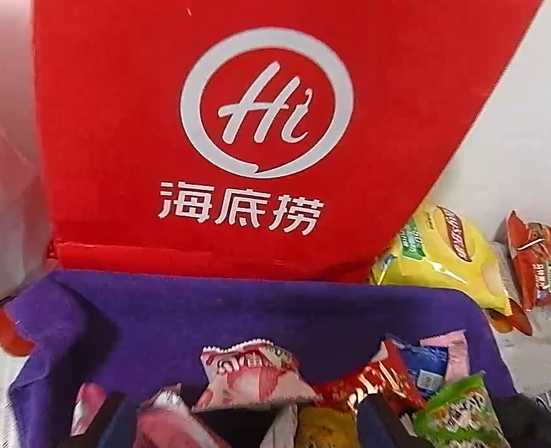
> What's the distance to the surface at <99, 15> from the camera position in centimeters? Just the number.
13.8
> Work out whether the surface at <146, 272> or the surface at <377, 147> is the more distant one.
surface at <146, 272>
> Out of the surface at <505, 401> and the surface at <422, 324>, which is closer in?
surface at <505, 401>
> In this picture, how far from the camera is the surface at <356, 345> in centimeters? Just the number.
27.9
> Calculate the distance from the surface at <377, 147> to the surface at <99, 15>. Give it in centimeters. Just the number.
15.3
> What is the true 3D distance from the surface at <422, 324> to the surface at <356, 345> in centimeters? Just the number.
6.5
